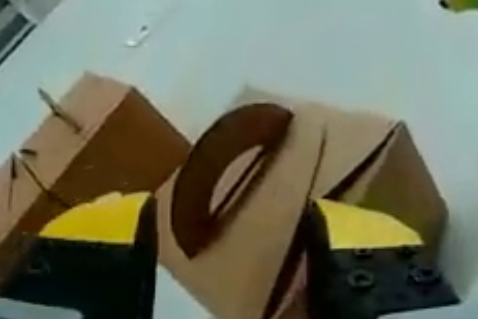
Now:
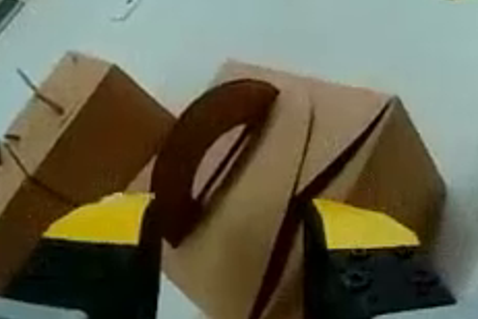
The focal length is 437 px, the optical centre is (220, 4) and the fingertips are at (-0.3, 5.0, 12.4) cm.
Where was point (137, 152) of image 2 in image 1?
[155, 170]
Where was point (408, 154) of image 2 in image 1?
[412, 174]
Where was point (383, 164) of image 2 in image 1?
[389, 181]
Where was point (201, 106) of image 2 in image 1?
[219, 128]
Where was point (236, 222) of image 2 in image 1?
[250, 235]
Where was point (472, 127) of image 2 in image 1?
[474, 150]
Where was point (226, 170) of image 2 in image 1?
[242, 188]
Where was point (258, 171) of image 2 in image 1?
[272, 189]
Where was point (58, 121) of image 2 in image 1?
[76, 138]
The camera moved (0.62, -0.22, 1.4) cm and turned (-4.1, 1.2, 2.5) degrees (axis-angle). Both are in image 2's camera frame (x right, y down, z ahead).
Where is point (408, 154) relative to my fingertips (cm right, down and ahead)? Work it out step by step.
Same point in image 1: (412, 174)
Lens distortion: too large to triangulate
Depth by eye ≈ 14.9 cm
Right of the camera ≈ 7.2 cm
Down from the camera ≈ 5.7 cm
Offset = (right, down, depth) − fingertips = (7.2, 5.7, 14.9) − (-0.3, 5.0, 12.4) = (7.5, 0.7, 2.5) cm
Between the fingers? no
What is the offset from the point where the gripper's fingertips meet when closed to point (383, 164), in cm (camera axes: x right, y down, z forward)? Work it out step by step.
Same point in image 1: (389, 181)
Lens distortion: too large to triangulate
Depth by eye ≈ 13.7 cm
Right of the camera ≈ 5.7 cm
Down from the camera ≈ 5.6 cm
Offset = (right, down, depth) − fingertips = (5.7, 5.6, 13.7) − (-0.3, 5.0, 12.4) = (6.0, 0.6, 1.3) cm
Between the fingers? no
